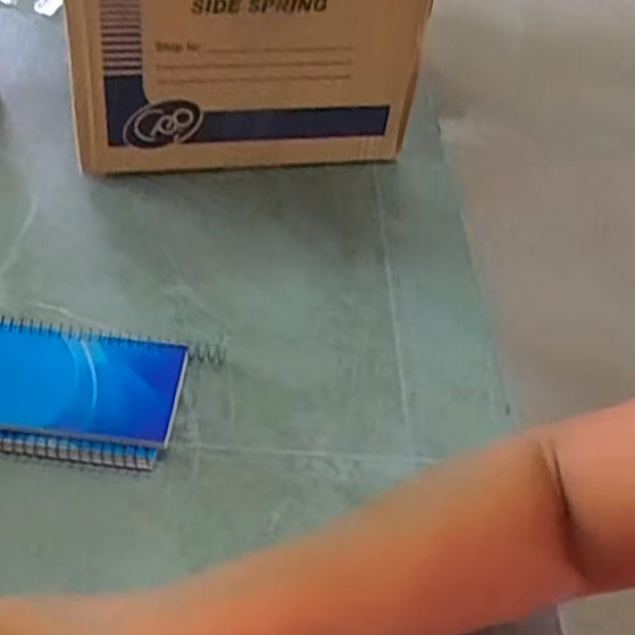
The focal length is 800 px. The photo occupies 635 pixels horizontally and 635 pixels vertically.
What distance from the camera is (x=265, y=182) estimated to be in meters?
0.680

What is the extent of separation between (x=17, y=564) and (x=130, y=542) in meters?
0.058

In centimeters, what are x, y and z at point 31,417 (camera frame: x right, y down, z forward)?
(-16.3, 5.7, 44.4)

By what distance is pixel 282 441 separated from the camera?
470 millimetres

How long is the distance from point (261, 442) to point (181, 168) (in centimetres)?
28.6

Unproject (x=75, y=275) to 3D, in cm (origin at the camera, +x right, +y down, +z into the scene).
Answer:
(-17.1, -3.0, 55.3)

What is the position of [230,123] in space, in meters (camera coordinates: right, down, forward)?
(-0.071, -0.157, 0.644)

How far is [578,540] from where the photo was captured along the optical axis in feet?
1.177

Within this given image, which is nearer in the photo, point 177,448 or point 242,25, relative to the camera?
point 177,448

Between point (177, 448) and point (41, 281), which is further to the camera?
point (41, 281)

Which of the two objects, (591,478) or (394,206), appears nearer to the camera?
(591,478)

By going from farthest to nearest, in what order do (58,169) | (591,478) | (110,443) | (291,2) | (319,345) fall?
(58,169), (291,2), (319,345), (110,443), (591,478)

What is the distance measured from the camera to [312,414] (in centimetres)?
48.9

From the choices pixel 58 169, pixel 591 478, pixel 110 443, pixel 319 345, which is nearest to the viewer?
pixel 591 478

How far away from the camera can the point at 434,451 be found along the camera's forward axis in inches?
18.75

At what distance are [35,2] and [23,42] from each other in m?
0.148

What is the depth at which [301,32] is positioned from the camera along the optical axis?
0.595 m

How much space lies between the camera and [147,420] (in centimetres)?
45.0

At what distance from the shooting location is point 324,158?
690 mm

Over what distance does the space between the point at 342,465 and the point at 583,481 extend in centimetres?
15.0

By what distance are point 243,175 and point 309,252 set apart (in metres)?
0.111

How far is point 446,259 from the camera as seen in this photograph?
2.084ft

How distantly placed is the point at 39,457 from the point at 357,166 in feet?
1.256
